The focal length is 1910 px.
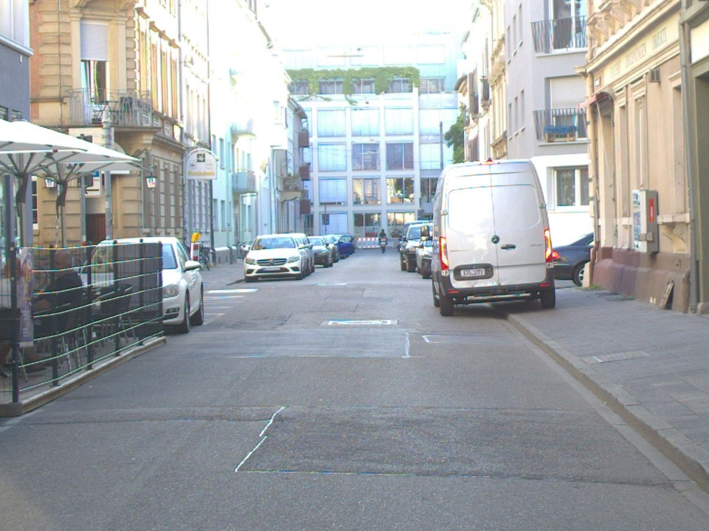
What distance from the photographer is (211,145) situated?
73.7 meters

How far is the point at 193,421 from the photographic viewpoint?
1578 cm

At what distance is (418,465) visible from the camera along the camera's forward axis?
42.4 feet

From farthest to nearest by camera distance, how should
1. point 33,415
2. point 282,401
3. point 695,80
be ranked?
1. point 695,80
2. point 282,401
3. point 33,415

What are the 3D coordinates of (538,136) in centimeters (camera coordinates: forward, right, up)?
(6160, 595, 414)

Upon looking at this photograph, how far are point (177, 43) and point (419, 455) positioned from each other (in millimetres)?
51139

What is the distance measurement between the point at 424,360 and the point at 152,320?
131 inches

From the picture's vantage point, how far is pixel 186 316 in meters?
27.9

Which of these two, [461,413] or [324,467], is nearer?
[324,467]

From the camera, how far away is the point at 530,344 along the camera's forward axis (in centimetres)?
2692

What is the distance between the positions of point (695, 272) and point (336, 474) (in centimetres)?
1762

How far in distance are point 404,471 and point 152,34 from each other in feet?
147

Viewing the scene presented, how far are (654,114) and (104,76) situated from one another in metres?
29.4

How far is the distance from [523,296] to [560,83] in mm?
24257

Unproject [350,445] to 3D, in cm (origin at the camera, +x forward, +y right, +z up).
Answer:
(1390, -3, -130)

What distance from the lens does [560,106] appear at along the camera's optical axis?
55.6m

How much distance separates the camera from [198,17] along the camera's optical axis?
6934 centimetres

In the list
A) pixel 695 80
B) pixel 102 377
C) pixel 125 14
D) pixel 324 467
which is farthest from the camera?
pixel 125 14

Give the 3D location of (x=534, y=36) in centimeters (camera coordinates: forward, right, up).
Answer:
(6440, 611, 771)

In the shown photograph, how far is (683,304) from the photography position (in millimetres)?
29234

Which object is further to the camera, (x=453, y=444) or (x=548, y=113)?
(x=548, y=113)

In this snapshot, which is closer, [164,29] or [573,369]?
[573,369]

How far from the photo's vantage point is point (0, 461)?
13.5 m
